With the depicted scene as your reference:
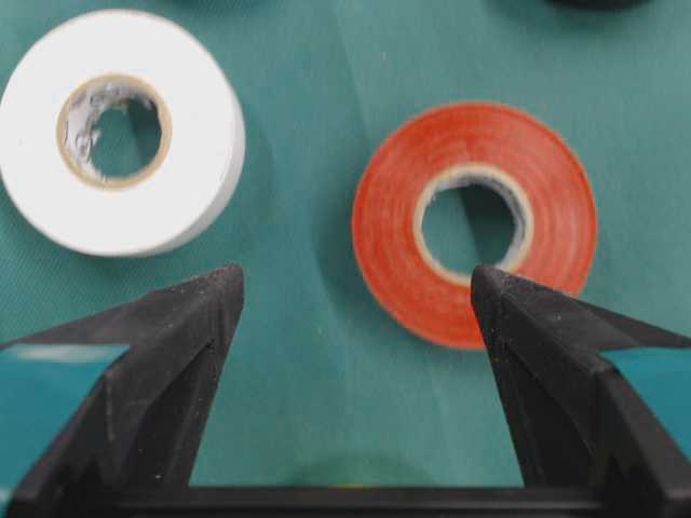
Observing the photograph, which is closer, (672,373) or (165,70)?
(672,373)

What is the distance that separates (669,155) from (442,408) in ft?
0.364

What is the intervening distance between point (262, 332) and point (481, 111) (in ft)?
0.325

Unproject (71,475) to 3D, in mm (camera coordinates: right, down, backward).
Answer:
(-34, 29, -88)

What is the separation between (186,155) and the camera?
0.694ft

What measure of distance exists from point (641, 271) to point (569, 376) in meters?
0.129

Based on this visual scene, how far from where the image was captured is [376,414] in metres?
0.224

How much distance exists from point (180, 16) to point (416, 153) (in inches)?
3.76

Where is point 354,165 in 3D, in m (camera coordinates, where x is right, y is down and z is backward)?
(0.006, -0.030, -0.229)

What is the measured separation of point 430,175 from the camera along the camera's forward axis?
209mm

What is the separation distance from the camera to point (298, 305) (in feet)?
0.746

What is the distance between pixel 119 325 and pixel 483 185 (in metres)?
0.143

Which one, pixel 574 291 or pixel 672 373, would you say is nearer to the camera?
pixel 672 373

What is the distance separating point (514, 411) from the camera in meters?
0.138

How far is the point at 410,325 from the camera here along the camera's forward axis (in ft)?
0.681

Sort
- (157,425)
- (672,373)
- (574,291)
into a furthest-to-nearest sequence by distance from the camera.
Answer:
(574,291) → (157,425) → (672,373)

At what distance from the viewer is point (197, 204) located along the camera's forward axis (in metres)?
0.211

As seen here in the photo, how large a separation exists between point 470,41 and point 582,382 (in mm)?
153

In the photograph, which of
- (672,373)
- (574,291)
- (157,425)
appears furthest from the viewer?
(574,291)

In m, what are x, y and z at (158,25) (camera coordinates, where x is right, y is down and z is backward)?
(-0.055, -0.071, -0.213)

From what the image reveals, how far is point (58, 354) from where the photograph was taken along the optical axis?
10.1 cm

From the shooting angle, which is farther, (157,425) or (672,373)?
(157,425)

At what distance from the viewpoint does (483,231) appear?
225 mm
